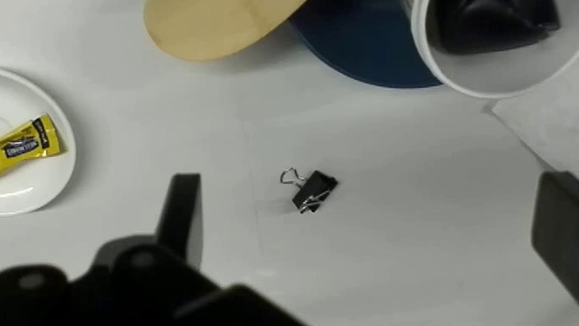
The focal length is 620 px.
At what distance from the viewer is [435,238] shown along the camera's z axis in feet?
1.786

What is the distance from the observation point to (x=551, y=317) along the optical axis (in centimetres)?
62.0

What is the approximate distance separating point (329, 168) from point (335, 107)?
0.054 meters

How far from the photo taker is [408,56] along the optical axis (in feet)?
1.312

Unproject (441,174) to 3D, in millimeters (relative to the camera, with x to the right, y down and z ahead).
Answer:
(120, 9, 506)

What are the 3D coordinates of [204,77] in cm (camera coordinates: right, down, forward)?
(-5.9, -6.0, 42.9)

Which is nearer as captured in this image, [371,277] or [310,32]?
[310,32]

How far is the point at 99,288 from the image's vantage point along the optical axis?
0.114 metres

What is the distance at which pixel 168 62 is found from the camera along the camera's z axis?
0.419 metres

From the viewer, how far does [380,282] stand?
0.565 meters

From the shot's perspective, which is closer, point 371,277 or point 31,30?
point 31,30

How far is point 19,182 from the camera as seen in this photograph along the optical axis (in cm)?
44.5

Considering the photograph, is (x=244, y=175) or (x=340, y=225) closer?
(x=244, y=175)

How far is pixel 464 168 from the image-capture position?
0.505m

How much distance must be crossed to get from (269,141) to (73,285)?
355 millimetres

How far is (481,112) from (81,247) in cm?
33.0

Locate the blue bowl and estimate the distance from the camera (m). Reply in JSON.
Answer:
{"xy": [379, 60], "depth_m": 0.391}

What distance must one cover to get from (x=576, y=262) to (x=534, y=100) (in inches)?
14.05
